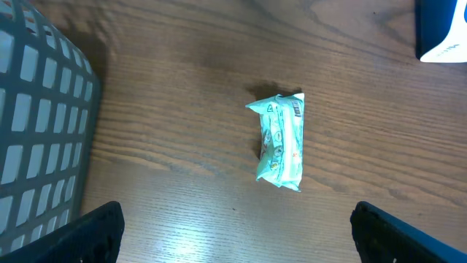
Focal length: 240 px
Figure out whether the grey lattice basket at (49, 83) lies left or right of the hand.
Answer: Left.
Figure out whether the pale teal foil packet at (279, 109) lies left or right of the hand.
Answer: Right.
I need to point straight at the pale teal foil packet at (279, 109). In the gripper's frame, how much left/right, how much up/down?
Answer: 5.3 cm right / 2.8 cm down.
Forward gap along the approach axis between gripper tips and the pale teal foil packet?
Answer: About 19.6 cm.
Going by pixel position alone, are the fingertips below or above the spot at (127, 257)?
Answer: Above.
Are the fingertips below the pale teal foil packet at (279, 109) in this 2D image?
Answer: Yes.
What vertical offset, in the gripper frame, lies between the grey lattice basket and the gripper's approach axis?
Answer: 2.4 cm up.
